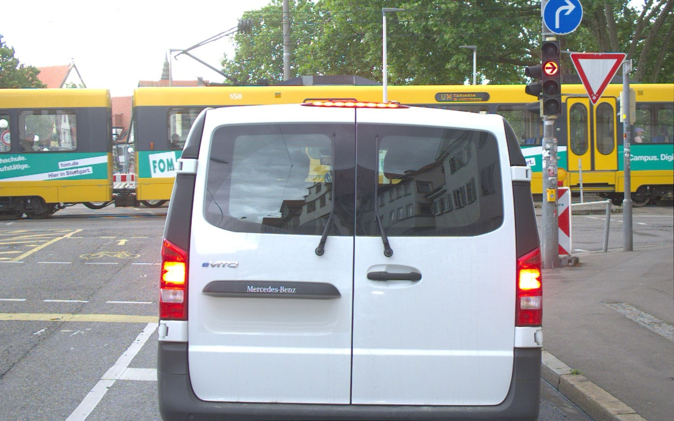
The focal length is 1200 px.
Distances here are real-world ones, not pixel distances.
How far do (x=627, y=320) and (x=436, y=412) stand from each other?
7.05m

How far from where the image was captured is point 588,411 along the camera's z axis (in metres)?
7.93

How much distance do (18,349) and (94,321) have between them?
161 centimetres

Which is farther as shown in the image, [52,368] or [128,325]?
[128,325]

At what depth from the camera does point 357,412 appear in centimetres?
547

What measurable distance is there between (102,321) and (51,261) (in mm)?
6784

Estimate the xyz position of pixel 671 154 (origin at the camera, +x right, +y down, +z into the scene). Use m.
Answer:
(9.30, -1.42, 33.25)

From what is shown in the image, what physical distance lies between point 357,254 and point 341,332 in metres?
0.36

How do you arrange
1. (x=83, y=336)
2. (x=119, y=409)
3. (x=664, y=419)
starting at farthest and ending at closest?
(x=83, y=336), (x=119, y=409), (x=664, y=419)

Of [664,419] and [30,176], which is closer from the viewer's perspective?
[664,419]

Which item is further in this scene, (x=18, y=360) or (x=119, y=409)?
(x=18, y=360)

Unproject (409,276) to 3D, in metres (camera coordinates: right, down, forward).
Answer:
(0.34, 0.32, 5.47)

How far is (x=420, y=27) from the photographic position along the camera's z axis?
4397 cm

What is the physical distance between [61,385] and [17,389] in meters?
0.36

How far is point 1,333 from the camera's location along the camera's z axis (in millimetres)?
11137

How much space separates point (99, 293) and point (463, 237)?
9.51m

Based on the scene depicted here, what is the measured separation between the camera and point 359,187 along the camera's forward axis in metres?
5.45

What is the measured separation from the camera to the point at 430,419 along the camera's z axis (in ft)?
17.9

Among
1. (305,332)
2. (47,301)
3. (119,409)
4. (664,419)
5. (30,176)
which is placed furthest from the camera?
(30,176)

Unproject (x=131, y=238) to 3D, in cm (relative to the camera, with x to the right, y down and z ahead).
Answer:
(-400, 62, 2370)

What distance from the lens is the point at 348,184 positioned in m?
5.43

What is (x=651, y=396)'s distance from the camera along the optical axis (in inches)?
314

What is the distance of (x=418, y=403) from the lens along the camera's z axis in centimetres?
548
